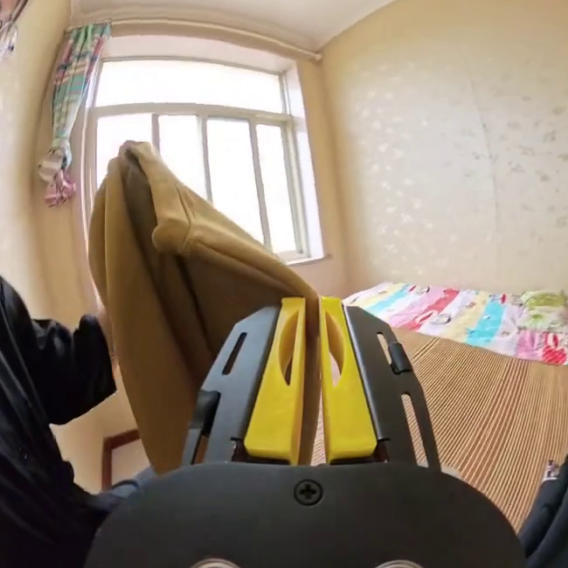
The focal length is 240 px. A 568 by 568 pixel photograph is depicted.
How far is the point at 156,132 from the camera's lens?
1.520 metres

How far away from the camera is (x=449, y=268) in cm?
144.8

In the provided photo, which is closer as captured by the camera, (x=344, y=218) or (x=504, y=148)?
(x=504, y=148)

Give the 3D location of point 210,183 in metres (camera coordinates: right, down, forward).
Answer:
(-0.572, -0.764, 1.768)

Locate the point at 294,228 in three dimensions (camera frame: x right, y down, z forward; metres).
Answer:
(0.097, -0.519, 2.264)

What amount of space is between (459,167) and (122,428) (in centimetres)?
290.6

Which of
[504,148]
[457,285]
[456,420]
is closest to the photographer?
[456,420]

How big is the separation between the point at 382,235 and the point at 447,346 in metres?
1.252

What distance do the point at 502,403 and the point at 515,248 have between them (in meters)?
1.116

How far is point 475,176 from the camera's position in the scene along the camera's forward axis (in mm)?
1161

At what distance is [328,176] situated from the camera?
6.882ft

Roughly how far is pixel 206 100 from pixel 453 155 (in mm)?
1908

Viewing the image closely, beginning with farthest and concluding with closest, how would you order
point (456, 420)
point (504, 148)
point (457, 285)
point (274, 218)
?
point (274, 218) > point (457, 285) > point (504, 148) > point (456, 420)

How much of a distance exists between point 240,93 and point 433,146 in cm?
166.2

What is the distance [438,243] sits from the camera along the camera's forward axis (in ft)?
4.874

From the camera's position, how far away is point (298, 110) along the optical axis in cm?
198.4

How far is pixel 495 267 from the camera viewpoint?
1.168 meters

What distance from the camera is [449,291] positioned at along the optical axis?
1397 millimetres

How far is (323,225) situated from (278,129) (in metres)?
1.033

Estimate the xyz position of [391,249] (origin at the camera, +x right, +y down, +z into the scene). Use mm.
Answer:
(854, -286, 1824)

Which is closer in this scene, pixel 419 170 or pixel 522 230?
pixel 522 230

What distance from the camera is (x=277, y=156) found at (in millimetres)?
2110

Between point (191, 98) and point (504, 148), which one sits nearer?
point (504, 148)
